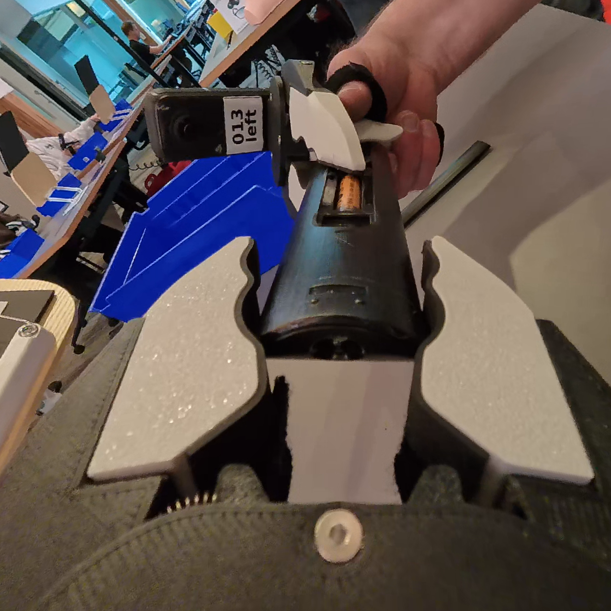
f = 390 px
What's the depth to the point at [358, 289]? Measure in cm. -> 9.3 cm.
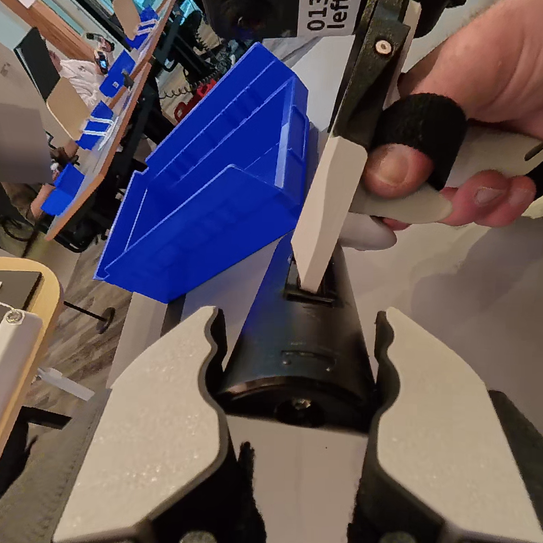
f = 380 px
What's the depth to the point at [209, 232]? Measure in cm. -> 43.8 cm.
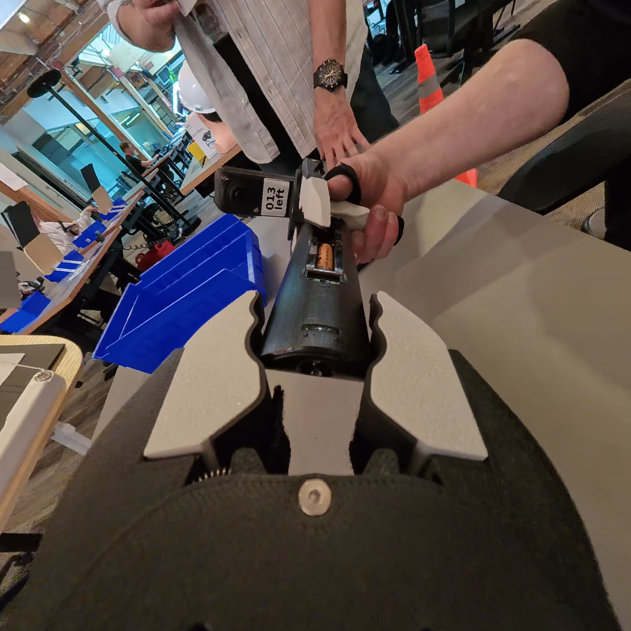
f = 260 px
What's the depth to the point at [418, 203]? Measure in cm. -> 41.0 cm.
